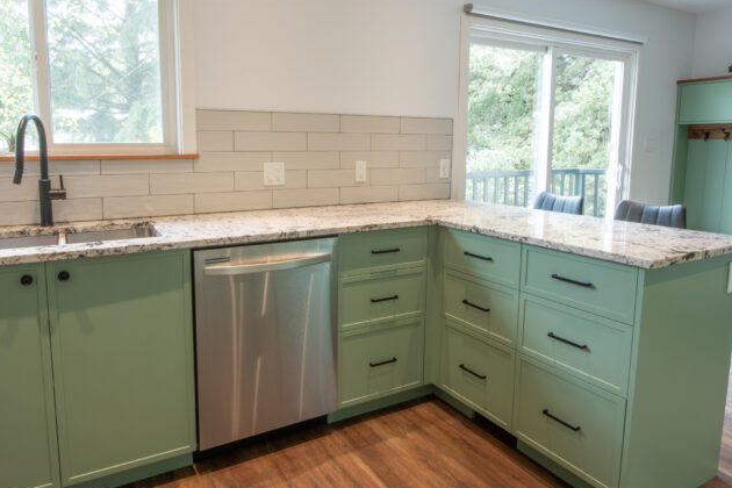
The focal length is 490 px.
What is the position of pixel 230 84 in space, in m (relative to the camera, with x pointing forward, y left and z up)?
(2.28, 0.67, 0.78)

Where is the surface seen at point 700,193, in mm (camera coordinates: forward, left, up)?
(4528, -2839, 462)

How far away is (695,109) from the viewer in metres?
4.36

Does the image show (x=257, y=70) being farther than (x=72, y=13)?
Yes

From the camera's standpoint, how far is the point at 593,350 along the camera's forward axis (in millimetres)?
1799

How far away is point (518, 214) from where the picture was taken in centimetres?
251

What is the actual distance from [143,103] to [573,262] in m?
1.93

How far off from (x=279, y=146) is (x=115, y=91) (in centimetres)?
82

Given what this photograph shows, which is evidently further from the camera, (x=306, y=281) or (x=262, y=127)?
(x=262, y=127)

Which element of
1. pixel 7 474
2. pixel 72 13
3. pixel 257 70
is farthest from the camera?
pixel 257 70

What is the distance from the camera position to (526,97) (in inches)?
144

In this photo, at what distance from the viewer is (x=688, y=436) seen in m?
1.95

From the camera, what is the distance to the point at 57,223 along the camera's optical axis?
6.33 ft

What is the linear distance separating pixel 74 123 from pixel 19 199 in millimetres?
398

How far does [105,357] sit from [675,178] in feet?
15.6

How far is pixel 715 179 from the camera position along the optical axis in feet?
14.5

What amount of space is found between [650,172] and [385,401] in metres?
3.36

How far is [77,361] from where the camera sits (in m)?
1.58

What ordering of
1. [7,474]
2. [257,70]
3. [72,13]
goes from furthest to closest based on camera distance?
[257,70]
[72,13]
[7,474]

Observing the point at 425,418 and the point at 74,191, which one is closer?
the point at 74,191

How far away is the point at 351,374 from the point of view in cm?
224

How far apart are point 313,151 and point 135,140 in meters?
0.90

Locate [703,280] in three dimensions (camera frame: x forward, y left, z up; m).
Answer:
(1.81, -1.13, -0.11)
